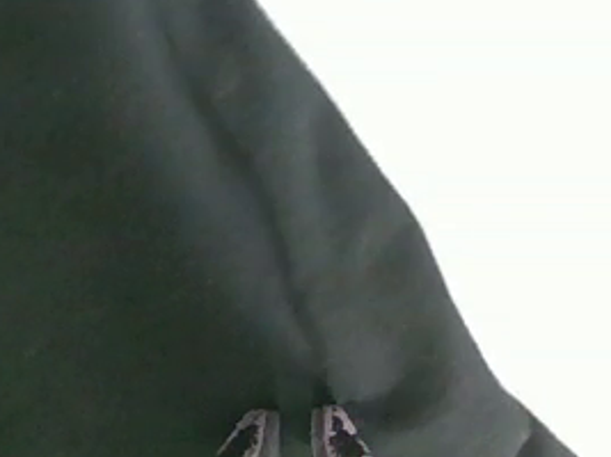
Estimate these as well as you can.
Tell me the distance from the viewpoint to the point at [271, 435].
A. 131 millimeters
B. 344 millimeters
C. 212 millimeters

A

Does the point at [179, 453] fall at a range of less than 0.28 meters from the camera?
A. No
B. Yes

B

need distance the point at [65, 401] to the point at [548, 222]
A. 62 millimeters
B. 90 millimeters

B

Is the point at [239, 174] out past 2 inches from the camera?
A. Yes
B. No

A

